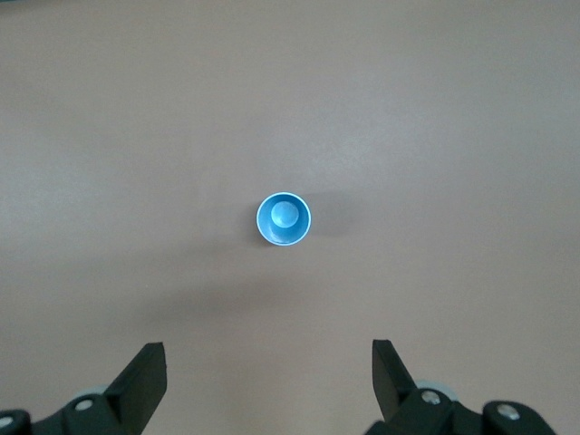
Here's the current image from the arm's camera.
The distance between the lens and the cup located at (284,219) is 61.3 centimetres.
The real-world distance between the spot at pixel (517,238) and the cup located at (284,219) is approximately 41.3 centimetres.
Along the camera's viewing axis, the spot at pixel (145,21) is 58.9 centimetres out.
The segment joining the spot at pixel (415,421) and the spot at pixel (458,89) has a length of 61.9 centimetres.
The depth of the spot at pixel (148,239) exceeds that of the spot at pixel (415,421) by 52.9 centimetres.
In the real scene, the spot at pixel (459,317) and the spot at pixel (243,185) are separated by 45.2 centimetres, point to point.
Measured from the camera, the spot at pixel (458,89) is 59.0 centimetres away.
